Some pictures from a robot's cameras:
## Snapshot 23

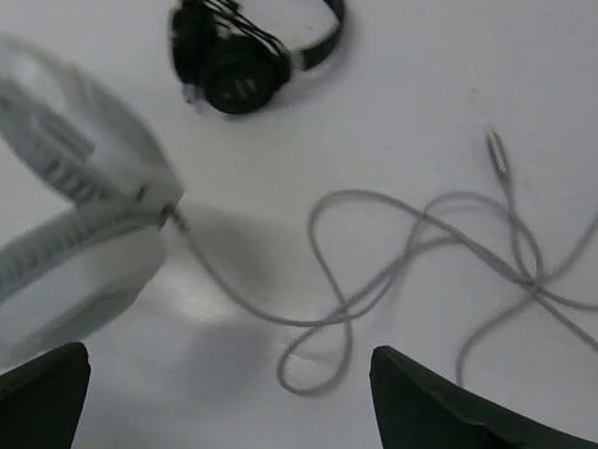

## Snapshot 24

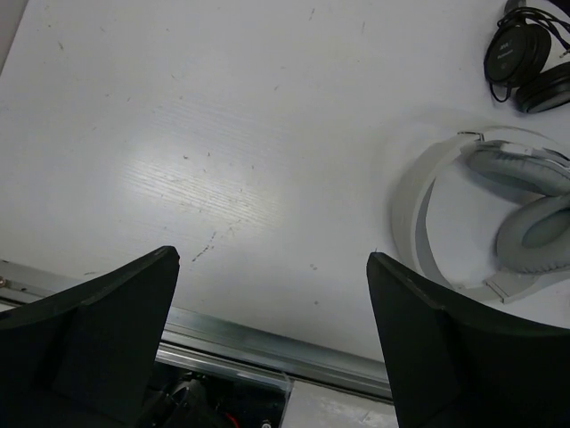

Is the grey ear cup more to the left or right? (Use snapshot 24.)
right
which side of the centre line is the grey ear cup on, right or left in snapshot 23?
left
